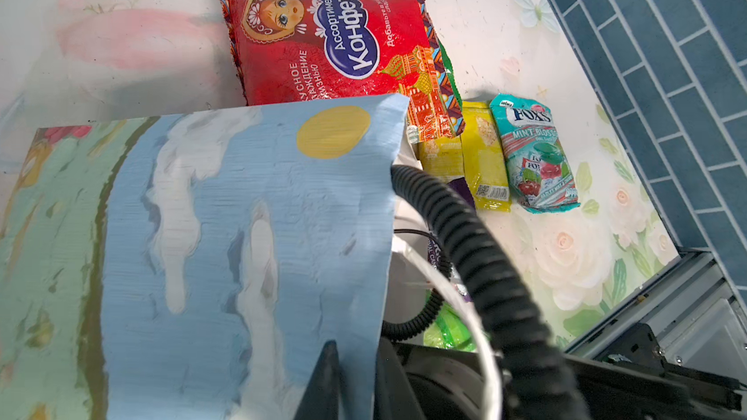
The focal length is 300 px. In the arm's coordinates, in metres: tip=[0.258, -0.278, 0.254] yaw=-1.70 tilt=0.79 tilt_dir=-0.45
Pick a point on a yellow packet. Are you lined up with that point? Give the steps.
Yellow packet: at (487, 179)
Where the gripper would land if lowered vertically: (356, 344)
Offset right in the image ≈ 0.240 m
Offset up in the image ≈ 0.120 m
Image right, in the arm's axes = (cos(yaw), sin(yaw)) = (cos(-1.70), sin(-1.70)) = (-0.129, -0.992)
Image up, in the arm's axes = (-sin(yaw), cos(yaw)) = (0.992, -0.129)
Move = offset right * image right + offset up * image up = 0.240 * (-0.129, -0.992) + 0.120 * (0.992, -0.129) = (0.088, -0.254) m
Goal = tip + move = (0.258, -0.278) + (0.088, -0.254) = (0.346, -0.532) m
Length of the move = sqrt(0.088^2 + (-0.254)^2) = 0.269 m
Lined up (within 0.02 m)? 0.269 >= 0.02, so no
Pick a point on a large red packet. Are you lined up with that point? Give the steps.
Large red packet: at (335, 43)
Where the gripper would land if lowered vertically: (356, 344)
Offset right in the image ≈ 0.029 m (as if seen from straight overhead; perspective puts the point's pixel left of the landing spot)
Offset up in the image ≈ 0.229 m
Image right, in the arm's axes = (cos(yaw), sin(yaw)) = (cos(-1.70), sin(-1.70)) = (-0.129, -0.992)
Image up, in the arm's axes = (-sin(yaw), cos(yaw)) = (0.992, -0.129)
Move = offset right * image right + offset up * image up = 0.029 * (-0.129, -0.992) + 0.229 * (0.992, -0.129) = (0.223, -0.058) m
Goal = tip + move = (0.258, -0.278) + (0.223, -0.058) = (0.481, -0.336) m
Length of the move = sqrt(0.223^2 + (-0.058)^2) = 0.230 m
Lined up (within 0.02 m)? 0.230 >= 0.02, so no
